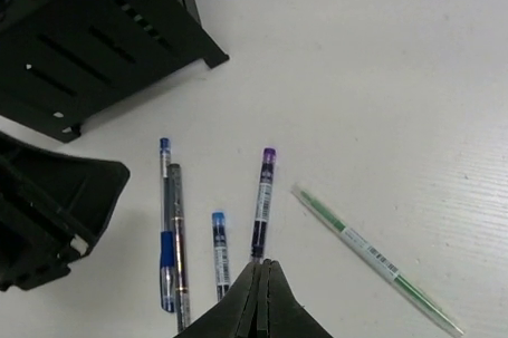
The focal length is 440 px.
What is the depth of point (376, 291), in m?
0.299
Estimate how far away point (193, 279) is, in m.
0.350
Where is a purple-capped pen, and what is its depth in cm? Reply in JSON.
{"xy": [262, 194], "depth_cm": 33.9}
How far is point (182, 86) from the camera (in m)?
0.395
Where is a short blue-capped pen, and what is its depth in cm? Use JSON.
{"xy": [219, 250], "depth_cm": 34.5}
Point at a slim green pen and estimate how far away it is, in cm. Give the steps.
Position in the image: (379, 263)
Edges: (295, 186), (460, 337)
Size in pixels = √((460 - 295)² + (337 - 186)²) = 224 px
Physical size ≈ 15.3 cm
Depth = focal length × physical size / size in pixels = 440 × 15.3 / 224 = 30.1 cm
